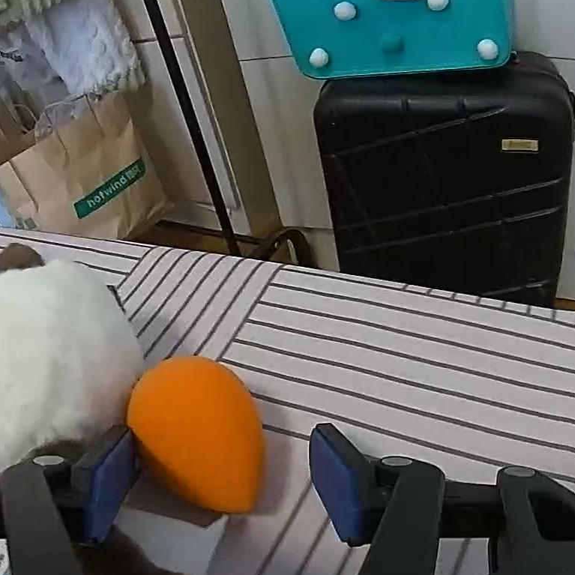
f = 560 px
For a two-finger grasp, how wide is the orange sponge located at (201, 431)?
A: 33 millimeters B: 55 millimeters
A
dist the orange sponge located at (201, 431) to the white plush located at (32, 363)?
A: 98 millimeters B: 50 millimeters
B
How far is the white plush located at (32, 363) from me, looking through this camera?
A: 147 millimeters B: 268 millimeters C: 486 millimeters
A
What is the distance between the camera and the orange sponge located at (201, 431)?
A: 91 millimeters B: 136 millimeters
B
